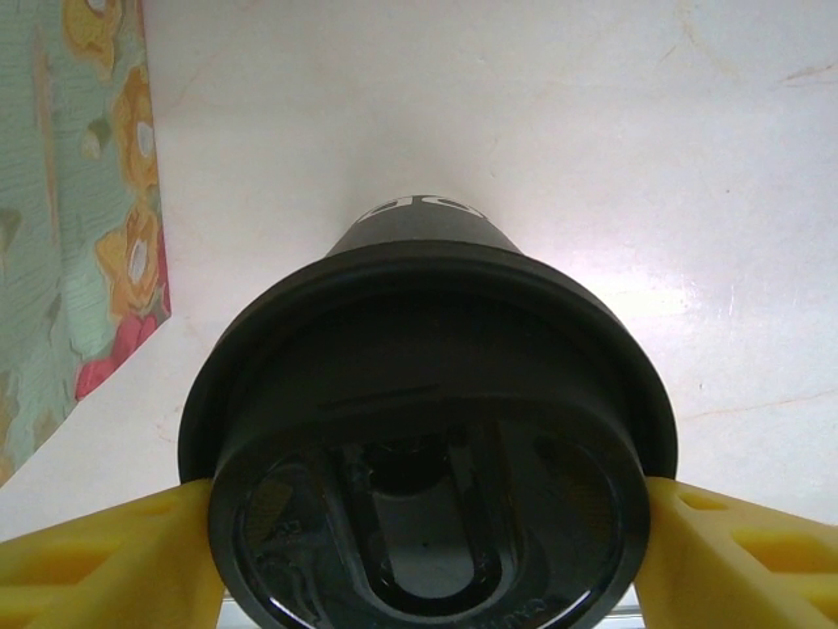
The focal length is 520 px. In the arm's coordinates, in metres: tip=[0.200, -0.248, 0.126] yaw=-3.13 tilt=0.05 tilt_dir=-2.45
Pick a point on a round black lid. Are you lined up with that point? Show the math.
Round black lid: pixel (426, 433)
Going straight down, the gripper lands at: (428, 505)
Error right in the picture ≈ -0.001 m
Error up in the picture ≈ 0.028 m
Picture right, in the arm's axes = (cos(yaw), sin(yaw)) = (cos(-3.13), sin(-3.13)) = (-1.000, -0.012)
Picture up, in the arm's axes = (-sin(yaw), cos(yaw)) = (0.012, -1.000)
Move = error right * picture right + error up * picture up = -0.001 * (-1.000, -0.012) + 0.028 * (0.012, -1.000) = (0.001, -0.028) m
Goal = tip + move = (0.200, -0.248) + (0.001, -0.028) = (0.201, -0.276) m
Length of the move = sqrt(0.001^2 + (-0.028)^2) = 0.028 m
Lined up (within 0.02 m)? 0.028 >= 0.02, so no
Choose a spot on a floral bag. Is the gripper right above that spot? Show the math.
Floral bag: pixel (66, 197)
Going straight down, the gripper lands at: (428, 505)
Error right in the picture ≈ -0.084 m
Error up in the picture ≈ 0.048 m
Picture right, in the arm's axes = (cos(yaw), sin(yaw)) = (cos(-3.13), sin(-3.13)) = (-1.000, -0.012)
Picture up, in the arm's axes = (-sin(yaw), cos(yaw)) = (0.012, -1.000)
Move = error right * picture right + error up * picture up = -0.084 * (-1.000, -0.012) + 0.048 * (0.012, -1.000) = (0.085, -0.047) m
Goal = tip + move = (0.200, -0.248) + (0.085, -0.047) = (0.285, -0.295) m
Length of the move = sqrt(0.085^2 + (-0.047)^2) = 0.097 m
Lined up (within 0.02 m)? 0.097 >= 0.02, so no
